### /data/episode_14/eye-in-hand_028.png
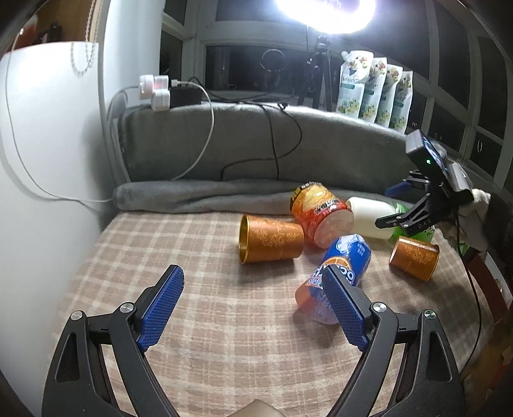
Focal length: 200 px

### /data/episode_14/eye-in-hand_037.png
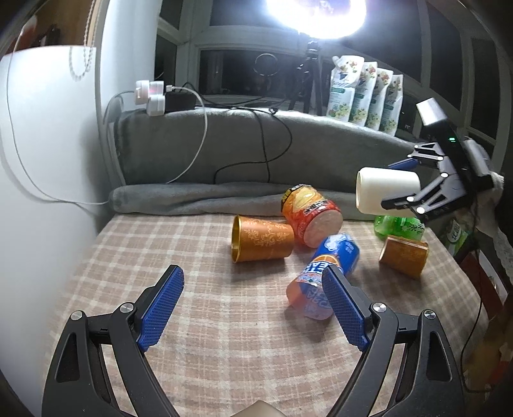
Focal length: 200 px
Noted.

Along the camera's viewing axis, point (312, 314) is 21.6 cm out.
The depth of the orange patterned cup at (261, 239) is 26.7 cm.
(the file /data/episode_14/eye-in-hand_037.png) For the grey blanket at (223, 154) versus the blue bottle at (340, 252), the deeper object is the grey blanket.
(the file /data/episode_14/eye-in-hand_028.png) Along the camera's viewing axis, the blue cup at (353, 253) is 22.7 cm out.
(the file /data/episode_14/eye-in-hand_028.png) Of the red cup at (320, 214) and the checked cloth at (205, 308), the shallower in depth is the checked cloth.
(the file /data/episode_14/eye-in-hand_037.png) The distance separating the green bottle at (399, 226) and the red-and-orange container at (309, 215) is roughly 22.3 cm.
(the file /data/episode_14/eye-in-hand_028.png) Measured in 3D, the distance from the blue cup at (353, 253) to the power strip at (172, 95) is 39.9 cm.
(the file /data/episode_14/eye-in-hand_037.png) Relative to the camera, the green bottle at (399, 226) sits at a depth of 33.0 cm.
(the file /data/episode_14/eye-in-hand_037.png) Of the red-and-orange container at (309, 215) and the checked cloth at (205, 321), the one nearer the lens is the checked cloth.
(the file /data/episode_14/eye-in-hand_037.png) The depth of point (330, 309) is 19.3 cm.
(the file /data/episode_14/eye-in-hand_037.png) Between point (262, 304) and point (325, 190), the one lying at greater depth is point (325, 190).
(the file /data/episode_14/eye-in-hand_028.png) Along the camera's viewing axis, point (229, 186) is 37.5 cm out.
